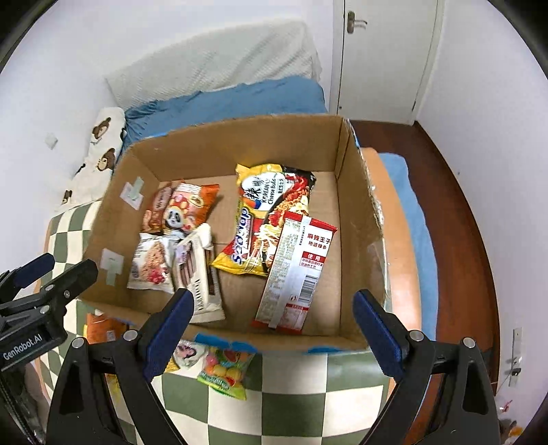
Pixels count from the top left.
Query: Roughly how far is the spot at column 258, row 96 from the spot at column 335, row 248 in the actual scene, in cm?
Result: approx 111.4 cm
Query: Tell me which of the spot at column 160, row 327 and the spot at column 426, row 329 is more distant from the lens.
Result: I'd go with the spot at column 426, row 329.
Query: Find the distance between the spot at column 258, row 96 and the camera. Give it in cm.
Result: 102.6 cm or so.
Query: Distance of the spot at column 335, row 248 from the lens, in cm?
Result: I'd say 25.5 cm.
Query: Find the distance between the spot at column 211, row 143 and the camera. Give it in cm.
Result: About 26.5 cm.
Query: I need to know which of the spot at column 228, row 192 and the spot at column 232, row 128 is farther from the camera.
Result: The spot at column 228, row 192 is the farther one.
